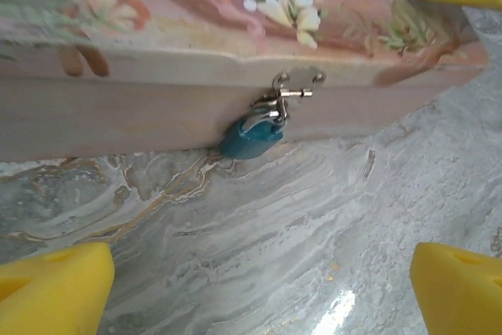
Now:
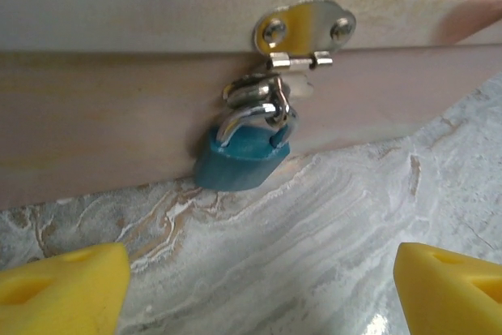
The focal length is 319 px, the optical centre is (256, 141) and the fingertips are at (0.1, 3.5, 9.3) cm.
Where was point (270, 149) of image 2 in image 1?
[271, 134]
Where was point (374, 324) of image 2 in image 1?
[323, 254]
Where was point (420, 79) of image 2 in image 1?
[371, 102]
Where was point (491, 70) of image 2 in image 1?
[423, 99]
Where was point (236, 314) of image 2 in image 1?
[240, 234]
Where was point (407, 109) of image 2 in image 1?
[366, 118]
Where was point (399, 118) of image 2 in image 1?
[363, 123]
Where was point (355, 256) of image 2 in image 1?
[318, 211]
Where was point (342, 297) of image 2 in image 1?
[306, 234]
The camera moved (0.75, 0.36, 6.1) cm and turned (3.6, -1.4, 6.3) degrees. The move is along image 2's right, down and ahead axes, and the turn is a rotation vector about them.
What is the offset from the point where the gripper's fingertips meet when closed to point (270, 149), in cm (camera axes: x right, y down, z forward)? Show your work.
In image 1: (271, 134)
Lens distortion: small
Without the rotation = (271, 134) rotated by (-3.6, 1.4, -6.3) degrees = (279, 152)
Shift in x = 279 - 270 = 9 px, too small to triangulate
Estimated depth: about 9.6 cm
Right of the camera = (x - centre x) * depth / focal length = (270 - 256) * 9.6 / 319 = 0.4 cm
Down from the camera = (y - centre y) * depth / focal length = (149 - 141) * 9.6 / 319 = 0.2 cm
From the fingertips = (right, down, depth) - fingertips = (0.4, 0.2, 9.6) - (0.1, 3.5, 9.3) = (0.3, -3.3, 0.3) cm
If I closed now, would that point be between the fingertips? no
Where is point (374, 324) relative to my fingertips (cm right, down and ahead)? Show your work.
In image 1: (323, 254)
Lens distortion: small
Without the rotation = (323, 254) rotated by (-3.6, 1.4, -6.3) degrees = (346, 269)
Shift in y = 269 - 324 = -55 px
Pixels from centre = 269 - 141 = 128 px
Depth = (focal length * move down - pixels from centre * move ahead) / shift = (319 * 0.36 - 128 * 6.1) / (-55) = (114.84 - 780.8) / (-55) = -665.96 / (-55) = 12.1 cm
Right of the camera = (x - centre x) * depth / focal length = (374 - 256) * 12.1 / 319 = 4.5 cm
Down from the camera = (y - centre y) * depth / focal length = (324 - 141) * 12.1 / 319 = 6.9 cm
From the fingertips = (right, down, depth) - fingertips = (4.5, 6.9, 12.1) - (0.1, 3.5, 9.3) = (4.4, 3.4, 2.8) cm
If I closed now, would that point be between the fingertips? no
